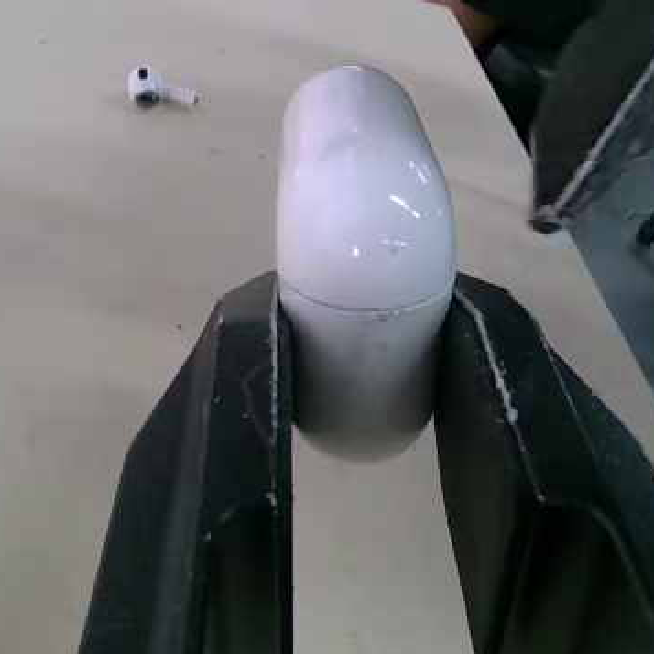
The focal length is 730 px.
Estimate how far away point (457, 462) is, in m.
0.076
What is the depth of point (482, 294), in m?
0.082
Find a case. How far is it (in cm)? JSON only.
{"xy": [363, 270], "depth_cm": 7.4}
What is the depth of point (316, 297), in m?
0.076
